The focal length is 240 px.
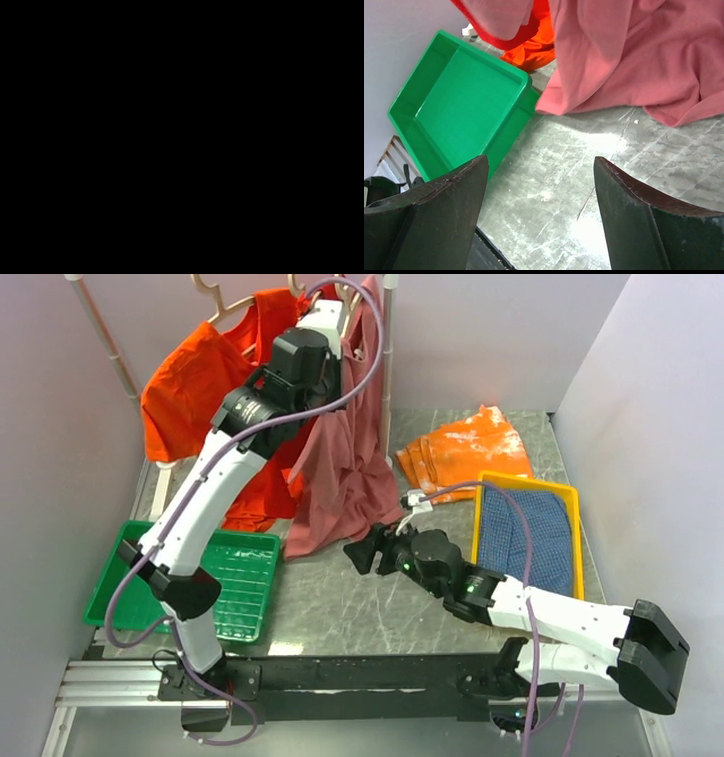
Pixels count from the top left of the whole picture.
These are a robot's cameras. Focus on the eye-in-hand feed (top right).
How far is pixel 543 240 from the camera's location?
0.330 metres

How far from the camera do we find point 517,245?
13.74 inches

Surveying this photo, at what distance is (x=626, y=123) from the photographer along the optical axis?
31.6 centimetres

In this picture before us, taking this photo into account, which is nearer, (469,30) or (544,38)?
(544,38)

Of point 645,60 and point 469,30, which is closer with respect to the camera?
point 645,60

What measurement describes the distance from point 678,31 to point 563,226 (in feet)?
0.903

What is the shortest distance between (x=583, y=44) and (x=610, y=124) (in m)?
0.119

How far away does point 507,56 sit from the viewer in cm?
47.0

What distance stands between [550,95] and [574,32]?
0.394 ft

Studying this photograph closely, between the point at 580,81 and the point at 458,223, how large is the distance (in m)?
0.218

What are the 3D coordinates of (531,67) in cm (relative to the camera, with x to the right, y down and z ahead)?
(-2.4, -12.2, 43.9)

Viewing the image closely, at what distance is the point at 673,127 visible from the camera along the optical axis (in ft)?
0.925

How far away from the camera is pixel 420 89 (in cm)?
60.8

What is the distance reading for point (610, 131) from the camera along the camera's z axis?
0.325 meters

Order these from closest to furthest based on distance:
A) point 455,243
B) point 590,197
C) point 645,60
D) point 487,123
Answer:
point 455,243 → point 645,60 → point 590,197 → point 487,123

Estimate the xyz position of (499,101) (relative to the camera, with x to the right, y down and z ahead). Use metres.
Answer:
(-0.085, -0.065, 0.464)

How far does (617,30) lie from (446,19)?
0.551 metres

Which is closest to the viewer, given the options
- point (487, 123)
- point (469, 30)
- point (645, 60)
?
point (645, 60)

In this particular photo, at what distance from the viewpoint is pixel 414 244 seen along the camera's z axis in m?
0.071

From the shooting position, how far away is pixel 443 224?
0.089 meters

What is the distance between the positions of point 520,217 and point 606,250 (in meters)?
0.136

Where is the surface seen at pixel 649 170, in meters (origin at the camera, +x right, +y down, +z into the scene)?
(0.126, 0.043, 0.282)
